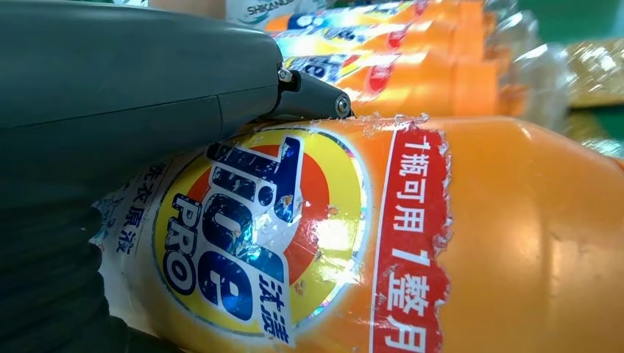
> Is the surface at (455, 16) less than 800 millimetres out from the lens?
A: No
B: Yes
B
